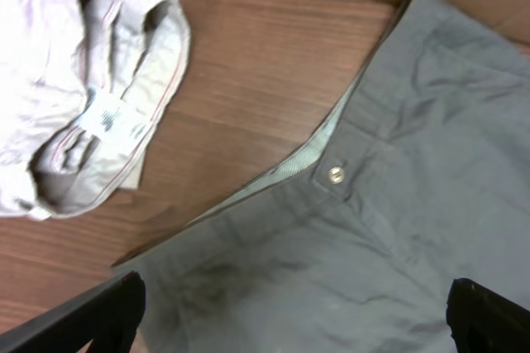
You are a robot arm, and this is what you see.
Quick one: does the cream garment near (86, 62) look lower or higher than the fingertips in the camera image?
Higher.
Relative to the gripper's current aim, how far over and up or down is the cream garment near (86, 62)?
17.9 centimeters to the left, then 4.2 centimeters up.
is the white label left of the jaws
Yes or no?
Yes.
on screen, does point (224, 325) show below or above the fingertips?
Below.
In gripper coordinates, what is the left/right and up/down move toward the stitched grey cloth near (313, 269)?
1.6 centimeters to the right, then 15.3 centimeters down.
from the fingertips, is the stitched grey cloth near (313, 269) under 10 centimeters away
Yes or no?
No.
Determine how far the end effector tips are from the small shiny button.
23.7 centimeters.
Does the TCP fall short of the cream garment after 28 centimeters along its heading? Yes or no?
No.
